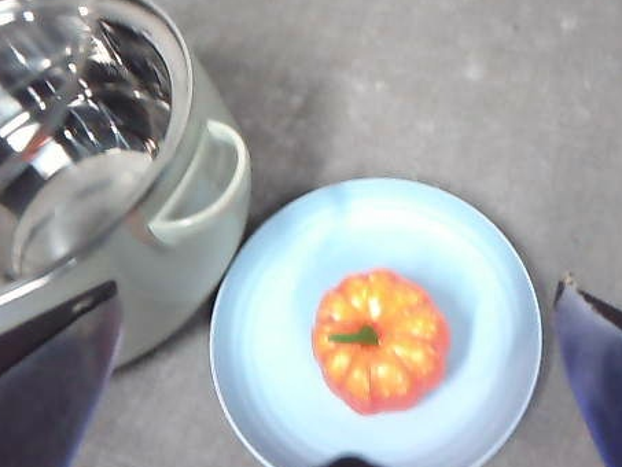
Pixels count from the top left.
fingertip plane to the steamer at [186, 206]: 193 millimeters
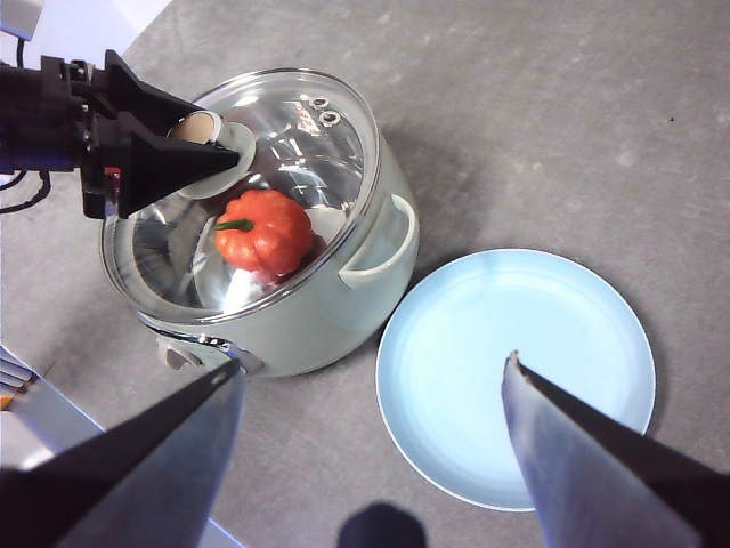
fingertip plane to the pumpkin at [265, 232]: 277 millimeters
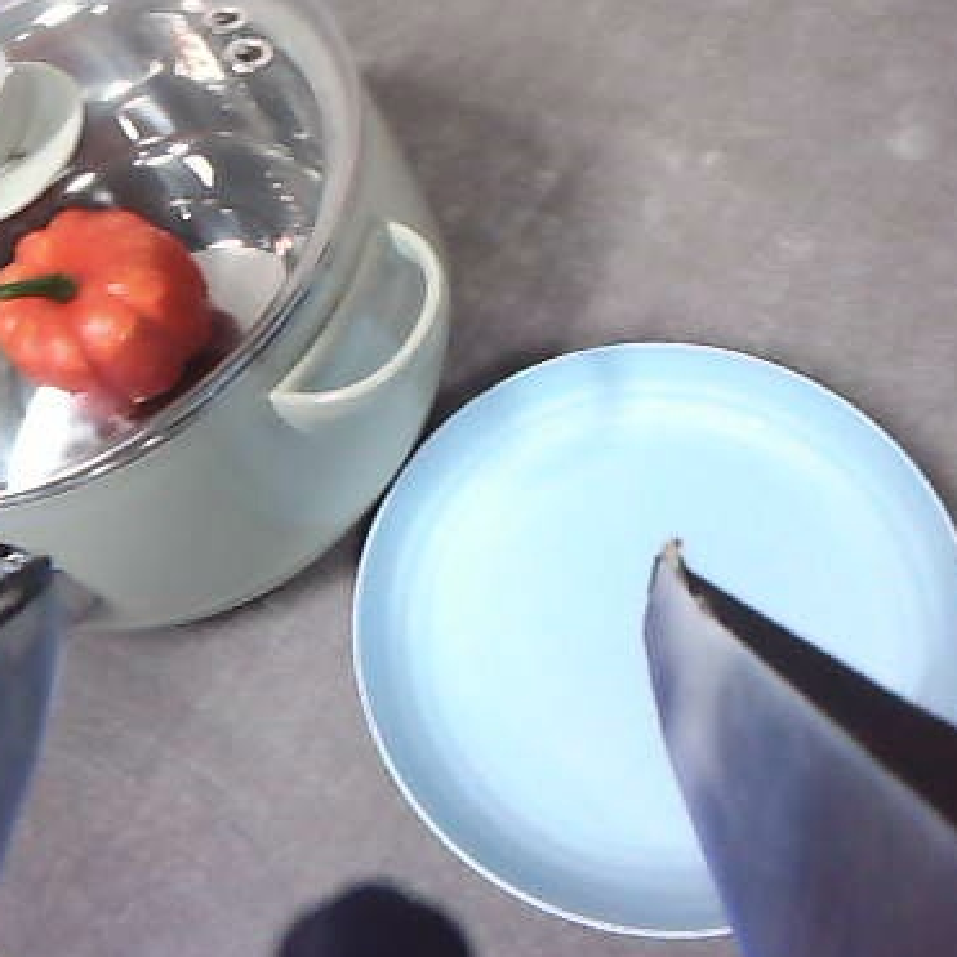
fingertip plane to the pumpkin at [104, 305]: 276 millimeters
